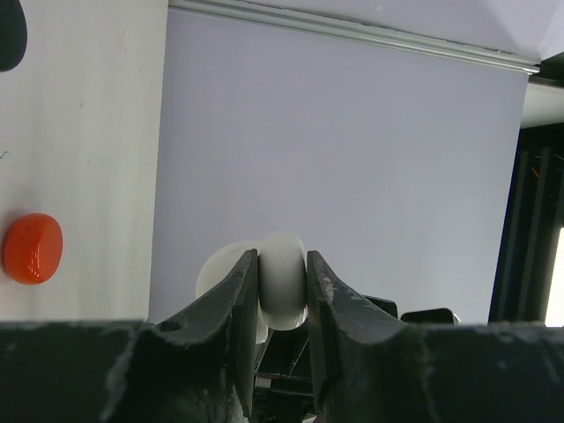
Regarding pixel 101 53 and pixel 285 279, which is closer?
pixel 285 279

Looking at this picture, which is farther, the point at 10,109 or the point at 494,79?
the point at 494,79

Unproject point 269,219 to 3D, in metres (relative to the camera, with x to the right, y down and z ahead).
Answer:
(-0.044, 0.022, 0.827)

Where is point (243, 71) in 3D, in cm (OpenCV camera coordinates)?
(-10.0, -31.8, 78.3)

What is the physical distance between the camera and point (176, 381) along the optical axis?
48mm

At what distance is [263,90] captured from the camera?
795 mm

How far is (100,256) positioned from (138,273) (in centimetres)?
21.7

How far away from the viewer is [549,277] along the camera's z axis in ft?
6.09

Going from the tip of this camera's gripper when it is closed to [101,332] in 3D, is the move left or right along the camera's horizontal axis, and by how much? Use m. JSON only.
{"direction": "left", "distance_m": 0.016}

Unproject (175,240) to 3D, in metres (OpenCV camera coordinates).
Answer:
(-0.258, 0.068, 0.795)

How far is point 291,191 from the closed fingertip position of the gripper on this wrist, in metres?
0.68

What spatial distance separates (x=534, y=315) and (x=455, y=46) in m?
1.72

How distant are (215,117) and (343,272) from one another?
0.49 meters

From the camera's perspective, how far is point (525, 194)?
2001 mm

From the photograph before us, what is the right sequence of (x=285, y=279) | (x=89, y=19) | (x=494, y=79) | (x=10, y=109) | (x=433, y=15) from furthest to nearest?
1. (x=494, y=79)
2. (x=433, y=15)
3. (x=89, y=19)
4. (x=10, y=109)
5. (x=285, y=279)

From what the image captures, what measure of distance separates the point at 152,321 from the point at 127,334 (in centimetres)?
86.3

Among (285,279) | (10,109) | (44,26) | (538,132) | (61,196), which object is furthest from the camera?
(538,132)

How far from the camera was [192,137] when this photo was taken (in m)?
0.78

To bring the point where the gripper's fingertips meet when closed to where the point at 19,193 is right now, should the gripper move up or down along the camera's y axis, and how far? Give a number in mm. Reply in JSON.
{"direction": "up", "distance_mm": 31}

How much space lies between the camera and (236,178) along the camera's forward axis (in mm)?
804

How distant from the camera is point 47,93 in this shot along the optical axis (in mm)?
256

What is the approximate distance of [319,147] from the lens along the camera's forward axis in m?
0.83

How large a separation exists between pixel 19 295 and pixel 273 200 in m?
0.61

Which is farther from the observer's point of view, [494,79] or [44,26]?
[494,79]

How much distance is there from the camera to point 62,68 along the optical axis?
0.906 feet

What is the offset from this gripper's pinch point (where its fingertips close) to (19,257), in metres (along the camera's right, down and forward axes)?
(-0.169, 0.011, 0.069)

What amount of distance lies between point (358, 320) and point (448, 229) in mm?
933
